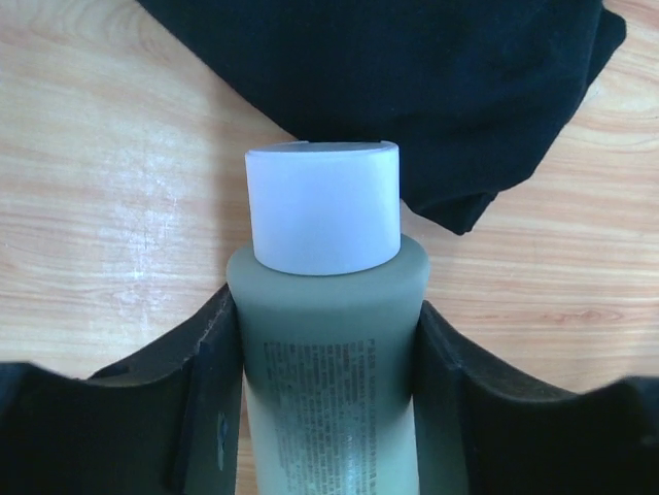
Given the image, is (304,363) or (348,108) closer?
(304,363)

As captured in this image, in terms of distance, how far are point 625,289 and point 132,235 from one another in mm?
247

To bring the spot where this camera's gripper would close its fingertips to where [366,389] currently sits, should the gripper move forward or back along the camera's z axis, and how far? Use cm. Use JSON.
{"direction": "back", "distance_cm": 4.6}

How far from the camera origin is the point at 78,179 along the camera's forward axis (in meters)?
0.141

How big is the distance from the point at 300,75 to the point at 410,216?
7.9 centimetres

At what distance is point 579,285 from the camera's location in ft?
0.687

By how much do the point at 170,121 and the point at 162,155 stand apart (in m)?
0.012

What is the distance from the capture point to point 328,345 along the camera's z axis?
97mm

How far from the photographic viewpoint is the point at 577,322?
0.219 m

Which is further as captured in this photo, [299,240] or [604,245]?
[604,245]

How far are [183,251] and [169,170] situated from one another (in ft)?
0.104

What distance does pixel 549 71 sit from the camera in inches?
4.83

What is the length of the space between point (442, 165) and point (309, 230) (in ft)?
0.199

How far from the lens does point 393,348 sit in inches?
3.65

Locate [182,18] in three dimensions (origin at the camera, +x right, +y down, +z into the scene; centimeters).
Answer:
(-4.5, -6.9, 11.7)

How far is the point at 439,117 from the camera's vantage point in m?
0.123

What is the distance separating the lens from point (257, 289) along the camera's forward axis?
10.1 cm

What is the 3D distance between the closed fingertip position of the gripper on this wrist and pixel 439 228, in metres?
0.062

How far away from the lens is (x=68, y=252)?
0.149m

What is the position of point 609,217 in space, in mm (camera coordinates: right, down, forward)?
(136, -17, 198)

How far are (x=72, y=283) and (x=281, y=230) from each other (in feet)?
0.344

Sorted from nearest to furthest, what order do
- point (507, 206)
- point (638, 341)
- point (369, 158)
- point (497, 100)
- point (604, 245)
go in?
1. point (369, 158)
2. point (497, 100)
3. point (507, 206)
4. point (604, 245)
5. point (638, 341)

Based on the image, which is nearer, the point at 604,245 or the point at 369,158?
the point at 369,158

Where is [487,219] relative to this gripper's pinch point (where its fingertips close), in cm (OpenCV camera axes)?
(7.0, -3.3, 3.4)

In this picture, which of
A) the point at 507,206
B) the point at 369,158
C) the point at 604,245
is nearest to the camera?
the point at 369,158

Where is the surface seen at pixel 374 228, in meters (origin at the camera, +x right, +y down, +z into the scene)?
(0.010, -0.006, 0.101)

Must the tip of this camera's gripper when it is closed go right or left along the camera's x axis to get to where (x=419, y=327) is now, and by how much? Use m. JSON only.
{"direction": "right", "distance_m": 0.024}
